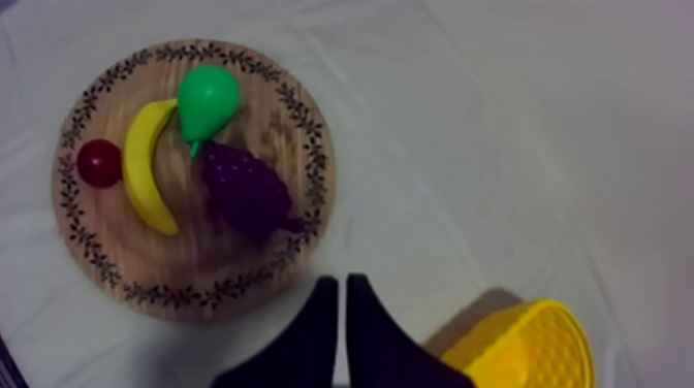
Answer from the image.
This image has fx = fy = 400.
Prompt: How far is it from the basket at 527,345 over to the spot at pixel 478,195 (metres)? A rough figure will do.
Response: Roughly 0.21 m in a straight line.

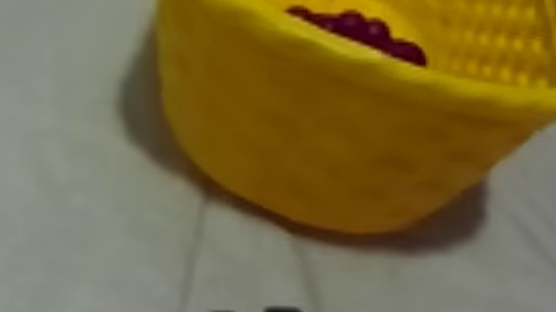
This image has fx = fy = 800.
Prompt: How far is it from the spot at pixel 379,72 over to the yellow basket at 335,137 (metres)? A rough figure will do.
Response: Roughly 0.04 m in a straight line.

